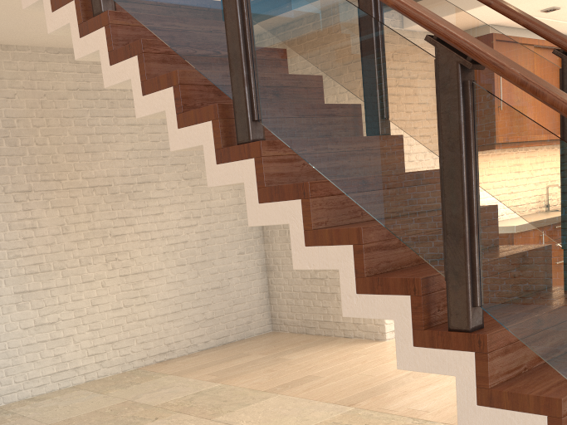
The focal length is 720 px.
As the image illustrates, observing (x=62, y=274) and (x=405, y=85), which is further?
(x=62, y=274)

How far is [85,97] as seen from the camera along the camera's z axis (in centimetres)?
651

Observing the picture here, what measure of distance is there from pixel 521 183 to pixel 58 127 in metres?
4.78

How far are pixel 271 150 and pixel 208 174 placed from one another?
37cm

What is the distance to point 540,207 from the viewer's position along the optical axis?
2347 mm

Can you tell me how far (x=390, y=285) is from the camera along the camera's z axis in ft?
8.88

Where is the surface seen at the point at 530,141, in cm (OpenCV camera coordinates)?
(76, -21, 236)

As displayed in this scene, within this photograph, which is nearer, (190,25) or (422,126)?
(422,126)

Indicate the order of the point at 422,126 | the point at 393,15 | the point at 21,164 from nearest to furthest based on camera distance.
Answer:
the point at 422,126
the point at 393,15
the point at 21,164

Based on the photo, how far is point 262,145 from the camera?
3139 mm

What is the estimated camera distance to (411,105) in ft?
8.73

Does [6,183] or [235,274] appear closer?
[6,183]

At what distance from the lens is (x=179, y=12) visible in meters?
3.50

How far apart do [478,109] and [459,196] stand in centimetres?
27

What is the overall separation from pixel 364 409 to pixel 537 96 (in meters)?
2.93

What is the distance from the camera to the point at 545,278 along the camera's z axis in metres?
2.34

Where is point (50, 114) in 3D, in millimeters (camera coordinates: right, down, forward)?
(-1966, -809, 6262)

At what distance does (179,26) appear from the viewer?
11.5 ft

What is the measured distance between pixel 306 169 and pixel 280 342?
167 inches

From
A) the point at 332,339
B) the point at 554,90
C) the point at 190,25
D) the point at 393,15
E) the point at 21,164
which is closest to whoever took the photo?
the point at 554,90

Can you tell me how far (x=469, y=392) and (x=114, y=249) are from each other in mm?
4654

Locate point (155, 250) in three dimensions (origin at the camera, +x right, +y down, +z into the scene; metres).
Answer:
(-1.22, 0.36, 6.92)

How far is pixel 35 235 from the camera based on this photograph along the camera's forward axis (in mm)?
6062
